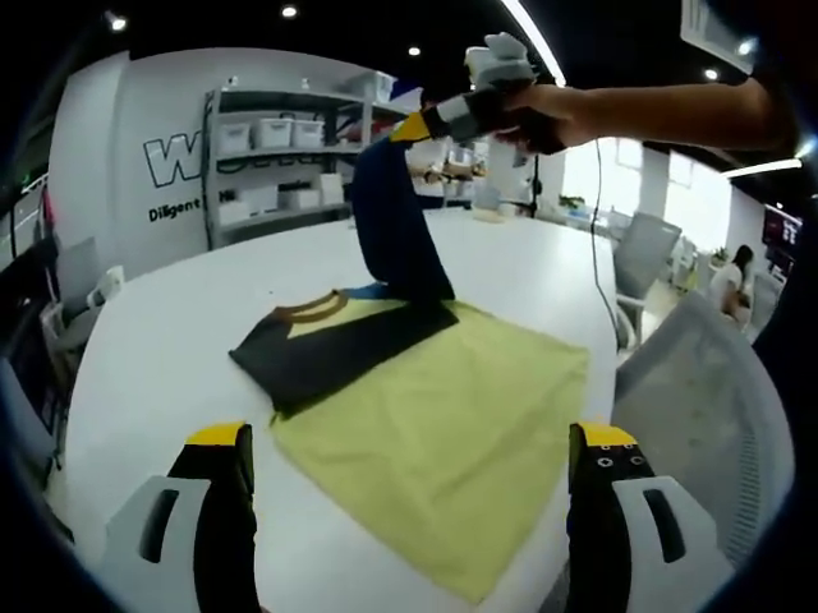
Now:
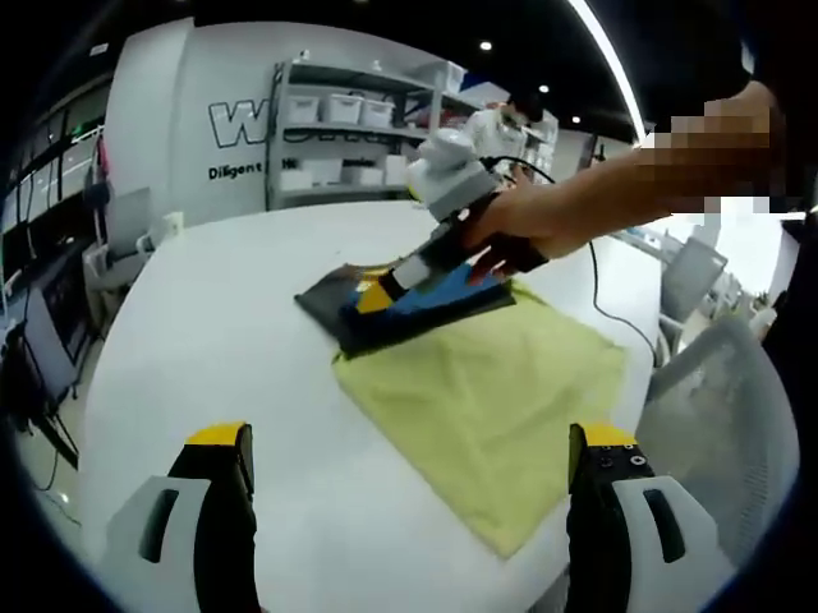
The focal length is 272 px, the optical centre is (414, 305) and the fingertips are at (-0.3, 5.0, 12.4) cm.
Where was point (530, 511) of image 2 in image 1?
[497, 552]
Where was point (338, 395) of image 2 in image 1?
[279, 461]
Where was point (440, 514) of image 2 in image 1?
[400, 571]
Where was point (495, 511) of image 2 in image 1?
[457, 560]
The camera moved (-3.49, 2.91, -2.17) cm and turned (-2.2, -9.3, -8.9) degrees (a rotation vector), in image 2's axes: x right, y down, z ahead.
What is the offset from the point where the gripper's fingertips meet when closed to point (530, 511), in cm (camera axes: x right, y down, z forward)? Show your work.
In image 1: (497, 552)
Lens distortion: too large to triangulate
Depth by eye ≈ 14.5 cm
Right of the camera ≈ 8.7 cm
Down from the camera ≈ 15.3 cm
Offset = (right, down, depth) - fingertips = (8.7, 15.3, 14.5) - (-0.3, 5.0, 12.4) = (9.0, 10.3, 2.1) cm
Would closing now pinch that exact spot? no
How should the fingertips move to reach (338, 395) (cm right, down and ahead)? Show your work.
In image 1: (279, 461)
Lens distortion: too large to triangulate
Depth by eye ≈ 23.4 cm
Right of the camera ≈ -7.0 cm
Down from the camera ≈ 8.2 cm
Offset = (right, down, depth) - fingertips = (-7.0, 8.2, 23.4) - (-0.3, 5.0, 12.4) = (-6.7, 3.2, 11.0) cm
Would closing now pinch that exact spot? no
